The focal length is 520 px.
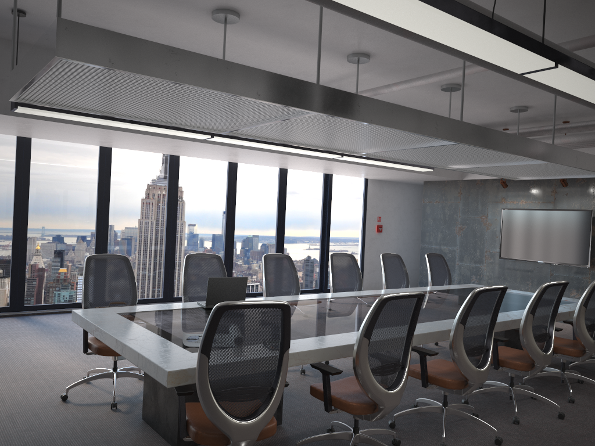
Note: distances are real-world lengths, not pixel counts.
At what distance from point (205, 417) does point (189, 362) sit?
1.02 feet

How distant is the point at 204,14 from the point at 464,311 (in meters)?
3.33

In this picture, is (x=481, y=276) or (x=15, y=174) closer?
(x=15, y=174)

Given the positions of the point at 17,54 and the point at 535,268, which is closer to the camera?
the point at 17,54

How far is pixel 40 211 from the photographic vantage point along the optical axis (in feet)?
24.8

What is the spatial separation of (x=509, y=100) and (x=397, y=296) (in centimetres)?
519

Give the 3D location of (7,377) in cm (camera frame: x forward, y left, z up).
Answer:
(469, 264, -141)

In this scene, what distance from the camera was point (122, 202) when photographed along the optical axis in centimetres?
829

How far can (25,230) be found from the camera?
7.43 meters

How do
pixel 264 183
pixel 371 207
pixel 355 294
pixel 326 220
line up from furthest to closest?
pixel 371 207, pixel 326 220, pixel 264 183, pixel 355 294

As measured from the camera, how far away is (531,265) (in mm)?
9343

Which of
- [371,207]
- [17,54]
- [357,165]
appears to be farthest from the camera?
[371,207]

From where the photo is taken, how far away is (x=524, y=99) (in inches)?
277

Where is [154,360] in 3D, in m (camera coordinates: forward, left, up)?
(2.84, 0.79, -0.76)

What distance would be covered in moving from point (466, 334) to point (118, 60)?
9.67 feet

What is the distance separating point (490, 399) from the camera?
15.5ft

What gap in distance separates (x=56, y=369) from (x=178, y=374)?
297 cm

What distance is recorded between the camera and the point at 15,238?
736cm

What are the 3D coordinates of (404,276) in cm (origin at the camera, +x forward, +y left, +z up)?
(702, -146, -73)

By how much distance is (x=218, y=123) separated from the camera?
418 centimetres

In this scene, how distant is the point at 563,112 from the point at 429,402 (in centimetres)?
555

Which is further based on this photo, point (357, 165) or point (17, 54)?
point (357, 165)

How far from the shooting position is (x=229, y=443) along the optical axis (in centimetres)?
260
